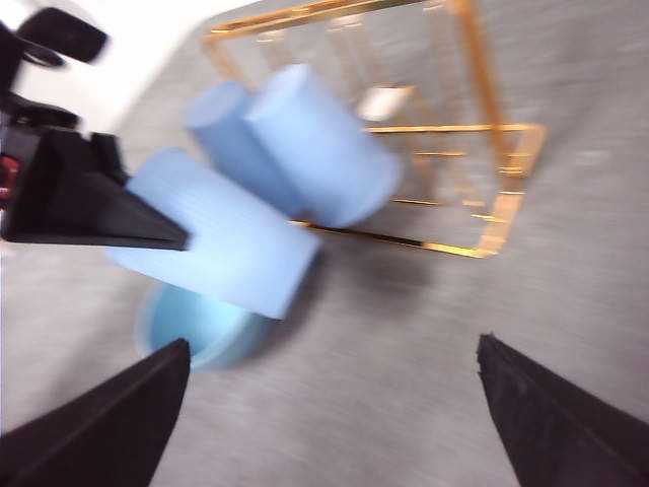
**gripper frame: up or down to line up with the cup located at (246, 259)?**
down

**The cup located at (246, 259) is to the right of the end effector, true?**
no

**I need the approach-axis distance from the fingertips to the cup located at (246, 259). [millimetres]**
131 millimetres

